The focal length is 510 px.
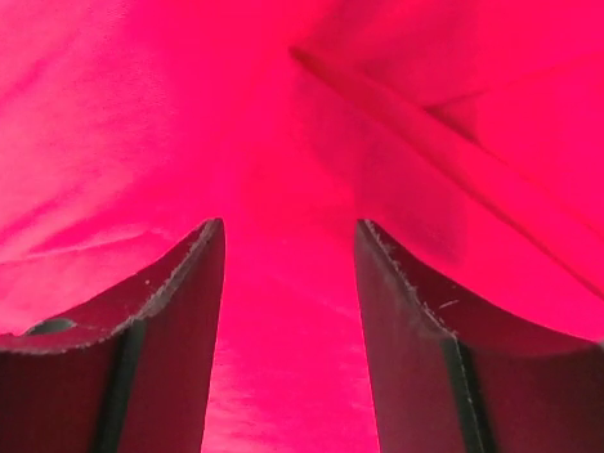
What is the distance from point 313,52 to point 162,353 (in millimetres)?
105

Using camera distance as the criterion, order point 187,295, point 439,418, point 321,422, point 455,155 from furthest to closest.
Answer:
1. point 321,422
2. point 455,155
3. point 187,295
4. point 439,418

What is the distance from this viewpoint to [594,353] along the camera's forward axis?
0.038m

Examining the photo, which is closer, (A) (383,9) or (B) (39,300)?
(A) (383,9)

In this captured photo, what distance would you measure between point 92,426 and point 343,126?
116 millimetres

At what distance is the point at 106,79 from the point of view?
0.608 feet

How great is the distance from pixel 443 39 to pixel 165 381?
114 mm

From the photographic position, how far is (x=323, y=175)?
16.6 cm

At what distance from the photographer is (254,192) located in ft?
0.577

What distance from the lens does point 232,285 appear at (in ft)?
0.659

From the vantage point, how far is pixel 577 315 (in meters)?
0.163

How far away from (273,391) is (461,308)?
0.153 m

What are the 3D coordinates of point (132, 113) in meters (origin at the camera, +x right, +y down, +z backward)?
(-0.066, -0.043, -0.187)

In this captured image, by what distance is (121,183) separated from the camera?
200 mm

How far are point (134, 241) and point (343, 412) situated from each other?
11.5cm

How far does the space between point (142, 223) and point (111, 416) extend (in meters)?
0.152

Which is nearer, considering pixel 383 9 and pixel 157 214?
pixel 383 9

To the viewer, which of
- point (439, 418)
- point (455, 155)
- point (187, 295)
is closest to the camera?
point (439, 418)

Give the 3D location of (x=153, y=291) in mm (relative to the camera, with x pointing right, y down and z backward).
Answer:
(-28, 12, -95)

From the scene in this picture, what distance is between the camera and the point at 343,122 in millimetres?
156

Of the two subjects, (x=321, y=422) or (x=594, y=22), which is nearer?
(x=594, y=22)

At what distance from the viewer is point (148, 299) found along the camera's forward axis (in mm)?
90

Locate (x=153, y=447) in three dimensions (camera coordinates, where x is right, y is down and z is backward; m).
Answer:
(-0.025, 0.036, -0.083)
